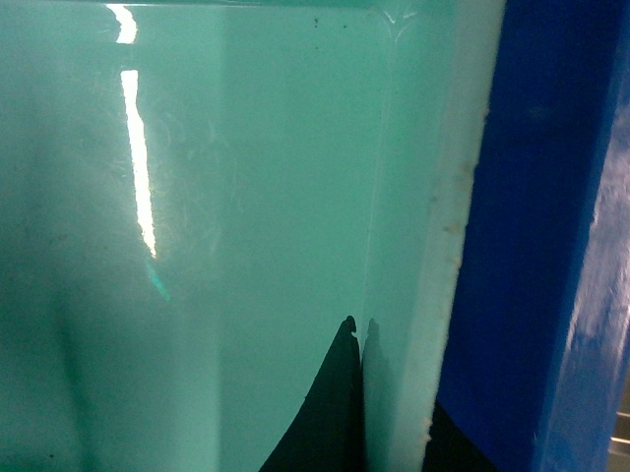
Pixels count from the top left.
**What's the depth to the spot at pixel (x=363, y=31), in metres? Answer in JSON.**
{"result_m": 0.130}

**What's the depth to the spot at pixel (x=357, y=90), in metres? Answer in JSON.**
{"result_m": 0.135}

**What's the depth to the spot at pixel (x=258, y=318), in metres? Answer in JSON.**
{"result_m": 0.155}

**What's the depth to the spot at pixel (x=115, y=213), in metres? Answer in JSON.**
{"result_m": 0.149}

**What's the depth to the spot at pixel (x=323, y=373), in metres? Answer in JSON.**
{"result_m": 0.079}

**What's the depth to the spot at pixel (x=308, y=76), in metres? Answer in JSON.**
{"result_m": 0.135}

